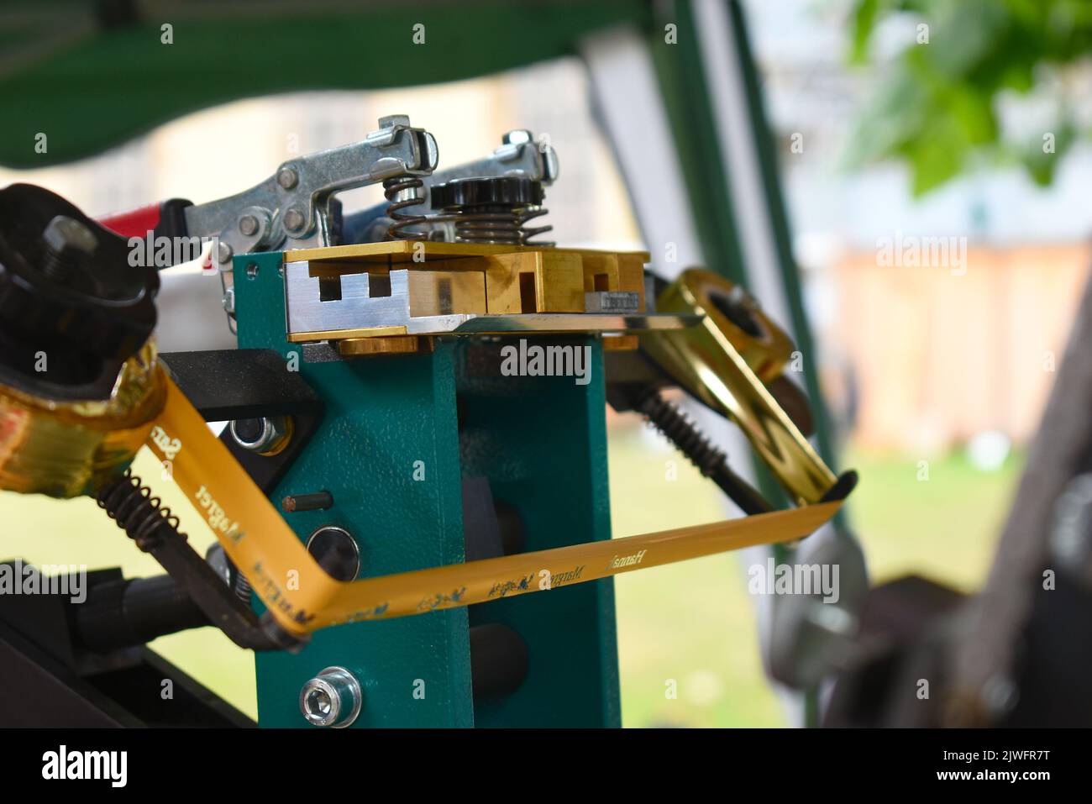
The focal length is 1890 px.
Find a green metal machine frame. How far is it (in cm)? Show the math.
Pixel: (422, 526)
Endpoints: (277, 254), (530, 726)
Size in pixels = sqrt((530 - 277)^2 + (726 - 254)^2) = 536 px
Real size ≈ 12.7 cm
Depth = focal length * real size / size in pixels = 1890 * 12.7 / 536 = 44.8 cm
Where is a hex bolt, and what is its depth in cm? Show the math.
Pixel: (66, 249)
Endpoints: (64, 283), (70, 218)
Size in pixels = sqrt((70 - 64)^2 + (283 - 218)^2) = 65 px
Real size ≈ 1.3 cm
Depth = focal length * real size / size in pixels = 1890 * 1.3 / 65 = 37.8 cm
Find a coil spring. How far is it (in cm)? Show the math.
Pixel: (498, 225)
Endpoints: (437, 217), (553, 228)
Size in pixels = sqrt((553 - 437)^2 + (228 - 217)^2) = 117 px
Real size ≈ 2.8 cm
Depth = focal length * real size / size in pixels = 1890 * 2.8 / 117 = 45.2 cm
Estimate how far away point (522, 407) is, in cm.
49.0
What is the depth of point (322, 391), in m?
0.445
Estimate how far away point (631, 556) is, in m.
0.446
